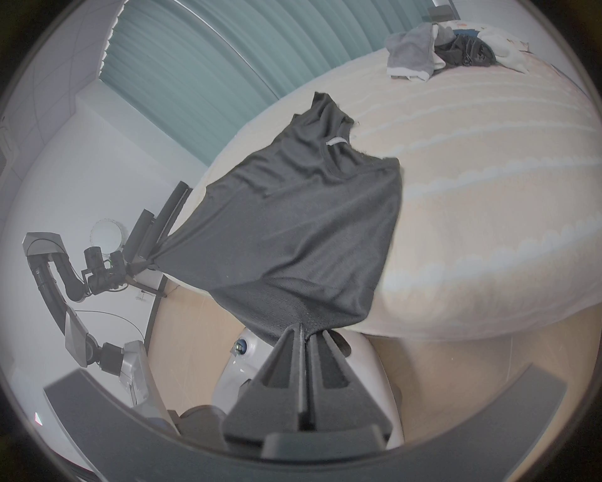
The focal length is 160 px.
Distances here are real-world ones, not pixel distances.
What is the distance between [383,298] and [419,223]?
0.069 meters

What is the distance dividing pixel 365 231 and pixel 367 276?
0.132ft

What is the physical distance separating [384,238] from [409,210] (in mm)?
38

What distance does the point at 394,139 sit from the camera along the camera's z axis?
0.174 meters

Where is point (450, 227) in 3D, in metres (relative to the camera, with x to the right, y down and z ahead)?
(0.117, -0.010, 0.099)

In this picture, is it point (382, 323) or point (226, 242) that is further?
point (226, 242)

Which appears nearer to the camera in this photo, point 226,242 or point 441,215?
point 441,215

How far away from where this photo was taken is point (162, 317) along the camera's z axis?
147.2 centimetres

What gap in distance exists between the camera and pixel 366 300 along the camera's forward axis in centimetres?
11.7

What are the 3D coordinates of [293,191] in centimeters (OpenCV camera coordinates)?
(-1.0, -7.1, 22.7)

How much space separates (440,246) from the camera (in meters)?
0.100

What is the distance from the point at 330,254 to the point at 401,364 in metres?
0.467

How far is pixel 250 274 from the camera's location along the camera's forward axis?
18.9 cm

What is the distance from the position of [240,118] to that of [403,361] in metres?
2.395

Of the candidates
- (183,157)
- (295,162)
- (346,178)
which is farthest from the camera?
(183,157)

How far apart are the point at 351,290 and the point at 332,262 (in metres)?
0.031

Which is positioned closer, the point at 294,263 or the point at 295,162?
the point at 294,263

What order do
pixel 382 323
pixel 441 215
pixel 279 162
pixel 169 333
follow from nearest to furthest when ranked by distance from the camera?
pixel 441 215
pixel 382 323
pixel 279 162
pixel 169 333

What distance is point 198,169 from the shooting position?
2.196m

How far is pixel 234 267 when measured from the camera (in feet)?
0.711

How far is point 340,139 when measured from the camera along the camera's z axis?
206mm

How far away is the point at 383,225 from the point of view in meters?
0.126

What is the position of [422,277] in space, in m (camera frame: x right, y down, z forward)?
(0.091, 0.027, 0.103)
